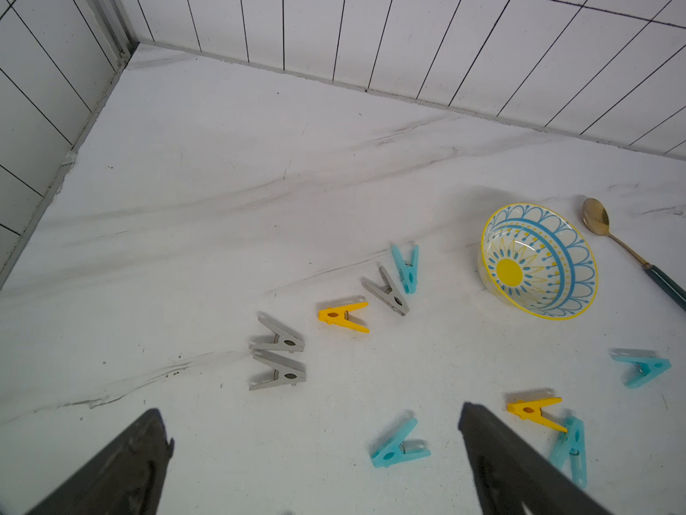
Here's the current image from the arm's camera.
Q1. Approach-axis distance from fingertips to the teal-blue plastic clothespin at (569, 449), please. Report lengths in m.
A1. 0.116 metres.

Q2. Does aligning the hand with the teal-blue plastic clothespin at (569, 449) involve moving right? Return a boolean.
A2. True

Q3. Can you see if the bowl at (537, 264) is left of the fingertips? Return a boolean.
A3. False

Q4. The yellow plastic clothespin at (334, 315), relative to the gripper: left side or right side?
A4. Right.

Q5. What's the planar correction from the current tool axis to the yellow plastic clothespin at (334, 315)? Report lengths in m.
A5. 0.033 metres right, 0.119 metres down.

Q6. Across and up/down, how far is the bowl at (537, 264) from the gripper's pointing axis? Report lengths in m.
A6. 0.273 metres right, 0.088 metres down.

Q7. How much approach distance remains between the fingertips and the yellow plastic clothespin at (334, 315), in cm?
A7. 19.7 centimetres.

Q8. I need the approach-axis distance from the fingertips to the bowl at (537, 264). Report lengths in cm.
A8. 24.4 centimetres.

